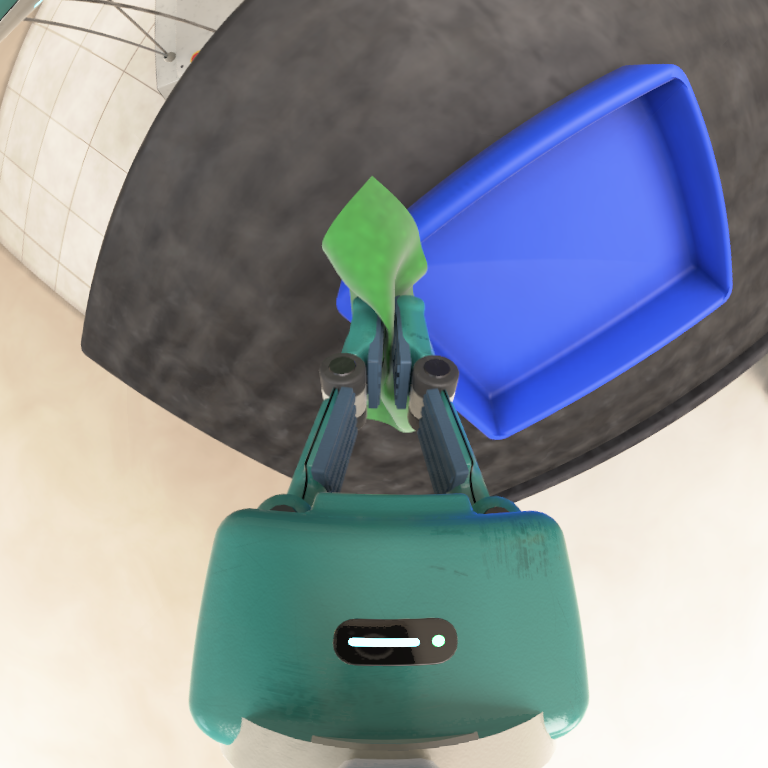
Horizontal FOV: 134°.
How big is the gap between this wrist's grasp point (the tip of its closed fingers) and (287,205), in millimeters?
155

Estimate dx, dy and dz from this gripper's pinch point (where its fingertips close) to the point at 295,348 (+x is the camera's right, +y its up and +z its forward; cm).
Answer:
(-8.8, 1.5, 17.5)

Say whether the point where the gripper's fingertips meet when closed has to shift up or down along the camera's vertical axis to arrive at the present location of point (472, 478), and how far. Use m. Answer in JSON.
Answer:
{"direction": "down", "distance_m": 0.045}

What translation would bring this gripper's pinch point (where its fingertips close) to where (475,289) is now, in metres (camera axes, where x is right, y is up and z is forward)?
(0.074, 0.058, 0.121)

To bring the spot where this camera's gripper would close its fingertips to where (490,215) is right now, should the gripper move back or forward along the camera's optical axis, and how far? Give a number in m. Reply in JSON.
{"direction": "forward", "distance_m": 0.075}

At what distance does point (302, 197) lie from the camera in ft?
0.682

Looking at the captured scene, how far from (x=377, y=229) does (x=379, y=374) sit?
5.1cm

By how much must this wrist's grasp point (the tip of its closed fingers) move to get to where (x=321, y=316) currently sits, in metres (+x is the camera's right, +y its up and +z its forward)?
(-0.057, 0.040, 0.149)

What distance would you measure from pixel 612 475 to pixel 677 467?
258mm

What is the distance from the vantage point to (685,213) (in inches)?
6.89

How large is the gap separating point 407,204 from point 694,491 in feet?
4.002

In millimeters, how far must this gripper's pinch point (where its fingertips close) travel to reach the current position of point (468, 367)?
200

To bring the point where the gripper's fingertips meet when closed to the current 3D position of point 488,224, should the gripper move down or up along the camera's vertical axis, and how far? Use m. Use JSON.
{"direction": "up", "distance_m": 0.099}

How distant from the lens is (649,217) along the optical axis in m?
0.190

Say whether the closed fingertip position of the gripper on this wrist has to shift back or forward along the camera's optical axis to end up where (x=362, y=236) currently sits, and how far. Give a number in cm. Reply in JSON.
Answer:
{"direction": "back", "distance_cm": 3.2}

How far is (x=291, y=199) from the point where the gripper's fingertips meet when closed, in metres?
0.154

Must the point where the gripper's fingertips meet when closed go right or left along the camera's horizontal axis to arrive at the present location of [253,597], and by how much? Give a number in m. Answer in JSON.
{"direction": "left", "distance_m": 0.023}

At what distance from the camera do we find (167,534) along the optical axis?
1.027 metres

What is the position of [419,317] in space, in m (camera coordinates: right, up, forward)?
(0.014, 0.026, 0.125)

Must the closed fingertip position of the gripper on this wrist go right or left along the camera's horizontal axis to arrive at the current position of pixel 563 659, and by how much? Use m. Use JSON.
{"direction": "right", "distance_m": 0.028}
